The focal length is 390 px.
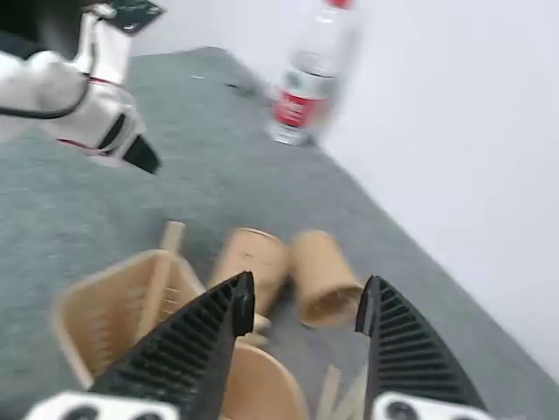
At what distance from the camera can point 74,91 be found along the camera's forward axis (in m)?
0.25

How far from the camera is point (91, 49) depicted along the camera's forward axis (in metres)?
0.27

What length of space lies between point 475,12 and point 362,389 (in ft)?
1.39

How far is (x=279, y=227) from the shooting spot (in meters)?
0.48

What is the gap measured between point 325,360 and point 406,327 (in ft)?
1.02

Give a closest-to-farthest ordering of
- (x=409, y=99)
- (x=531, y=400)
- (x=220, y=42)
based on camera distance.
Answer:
(x=531, y=400) < (x=409, y=99) < (x=220, y=42)

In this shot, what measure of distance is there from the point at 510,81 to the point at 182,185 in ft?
1.31

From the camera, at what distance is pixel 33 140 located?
483 mm

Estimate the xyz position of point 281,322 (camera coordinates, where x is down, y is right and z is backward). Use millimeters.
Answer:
(111, -4, -398)

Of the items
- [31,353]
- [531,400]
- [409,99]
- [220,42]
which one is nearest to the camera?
[31,353]

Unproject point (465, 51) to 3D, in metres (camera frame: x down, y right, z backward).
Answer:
(-0.188, 0.211, -0.464)

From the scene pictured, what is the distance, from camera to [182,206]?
1.539 ft

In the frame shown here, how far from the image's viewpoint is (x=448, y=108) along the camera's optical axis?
0.50 meters

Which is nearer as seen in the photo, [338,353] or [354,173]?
[338,353]

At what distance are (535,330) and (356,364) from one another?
256 millimetres

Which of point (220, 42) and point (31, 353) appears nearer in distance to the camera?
point (31, 353)

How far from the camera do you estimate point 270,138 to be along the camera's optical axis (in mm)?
642

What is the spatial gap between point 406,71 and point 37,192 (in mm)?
468

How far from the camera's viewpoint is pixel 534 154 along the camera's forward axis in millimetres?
439

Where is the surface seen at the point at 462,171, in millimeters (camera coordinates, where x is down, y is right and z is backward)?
(-53, 226, -506)

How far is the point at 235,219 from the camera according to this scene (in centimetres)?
47.5

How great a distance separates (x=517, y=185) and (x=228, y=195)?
13.67 inches

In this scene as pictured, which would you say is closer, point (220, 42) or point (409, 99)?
point (409, 99)
